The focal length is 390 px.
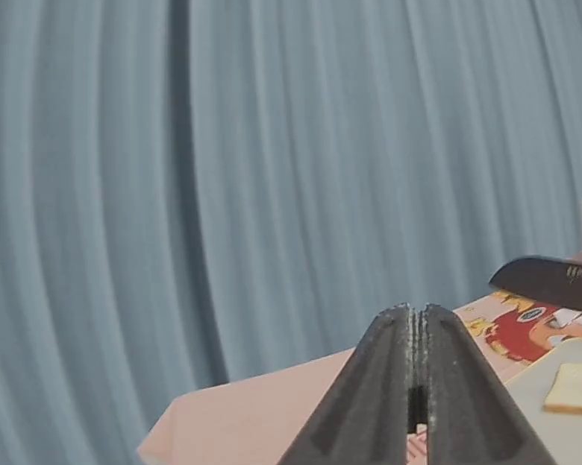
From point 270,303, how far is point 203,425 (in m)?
0.64

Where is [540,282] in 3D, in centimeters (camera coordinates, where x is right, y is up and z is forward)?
(27.2, -7.1, 38.8)

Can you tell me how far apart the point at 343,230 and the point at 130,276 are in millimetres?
633

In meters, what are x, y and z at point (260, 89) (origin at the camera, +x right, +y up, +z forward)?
(-0.105, 0.423, 1.147)

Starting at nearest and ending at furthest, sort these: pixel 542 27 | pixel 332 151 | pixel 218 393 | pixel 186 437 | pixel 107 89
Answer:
1. pixel 186 437
2. pixel 218 393
3. pixel 107 89
4. pixel 332 151
5. pixel 542 27

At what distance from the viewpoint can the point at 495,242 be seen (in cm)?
139.3

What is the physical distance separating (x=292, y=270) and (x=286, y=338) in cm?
20.7

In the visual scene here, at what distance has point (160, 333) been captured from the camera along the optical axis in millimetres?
1130

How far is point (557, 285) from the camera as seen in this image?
0.37 meters

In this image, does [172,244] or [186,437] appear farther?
[172,244]

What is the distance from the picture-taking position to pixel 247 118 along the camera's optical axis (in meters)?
1.17

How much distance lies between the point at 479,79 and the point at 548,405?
134.2 cm

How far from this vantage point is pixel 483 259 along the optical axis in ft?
4.62

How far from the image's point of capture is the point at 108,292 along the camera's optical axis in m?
1.09

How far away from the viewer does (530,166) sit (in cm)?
142.4

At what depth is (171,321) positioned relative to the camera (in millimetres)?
1125

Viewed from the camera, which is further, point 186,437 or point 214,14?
point 214,14

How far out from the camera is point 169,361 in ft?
3.73

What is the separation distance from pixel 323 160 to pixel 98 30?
0.79 m

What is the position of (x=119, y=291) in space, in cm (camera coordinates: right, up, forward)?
(-46.9, -17.5, 110.3)

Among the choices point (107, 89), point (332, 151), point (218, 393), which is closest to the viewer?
point (218, 393)

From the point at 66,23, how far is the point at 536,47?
1881 mm
